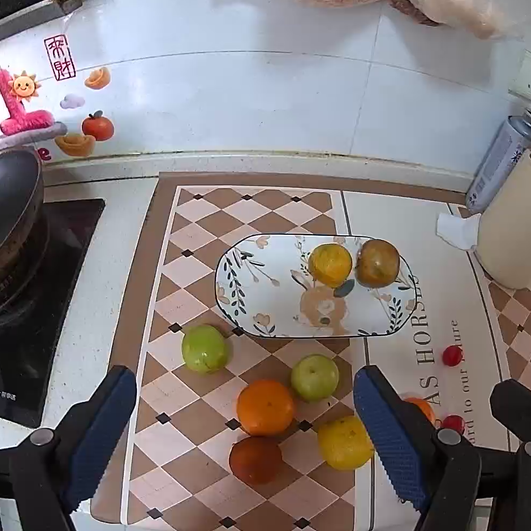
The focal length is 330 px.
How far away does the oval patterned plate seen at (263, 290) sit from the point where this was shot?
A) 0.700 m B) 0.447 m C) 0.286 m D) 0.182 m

B

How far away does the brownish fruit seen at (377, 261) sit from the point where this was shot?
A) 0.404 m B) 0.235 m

A

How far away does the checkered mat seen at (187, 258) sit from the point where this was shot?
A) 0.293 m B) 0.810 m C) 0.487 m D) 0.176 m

C

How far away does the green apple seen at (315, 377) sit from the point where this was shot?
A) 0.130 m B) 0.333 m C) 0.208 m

B

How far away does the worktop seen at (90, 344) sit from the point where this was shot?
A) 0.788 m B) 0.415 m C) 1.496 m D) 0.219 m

B

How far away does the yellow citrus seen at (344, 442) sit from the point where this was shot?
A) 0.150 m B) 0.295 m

B

